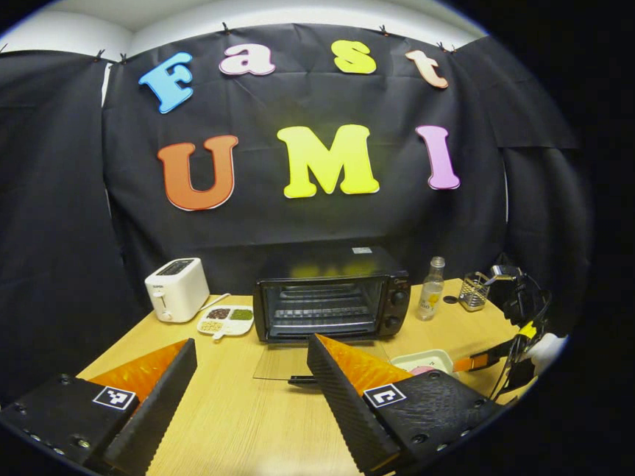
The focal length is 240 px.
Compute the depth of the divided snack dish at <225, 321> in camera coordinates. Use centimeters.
About 54 cm from the camera.
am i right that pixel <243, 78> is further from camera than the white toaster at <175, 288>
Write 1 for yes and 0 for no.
1
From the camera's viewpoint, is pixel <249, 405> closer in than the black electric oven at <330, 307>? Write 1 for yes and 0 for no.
1
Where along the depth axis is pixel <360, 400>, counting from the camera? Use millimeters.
Somewhere near 72 mm.
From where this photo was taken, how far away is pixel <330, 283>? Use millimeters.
Its depth is about 443 mm.
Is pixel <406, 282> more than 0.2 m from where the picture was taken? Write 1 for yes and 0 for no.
1
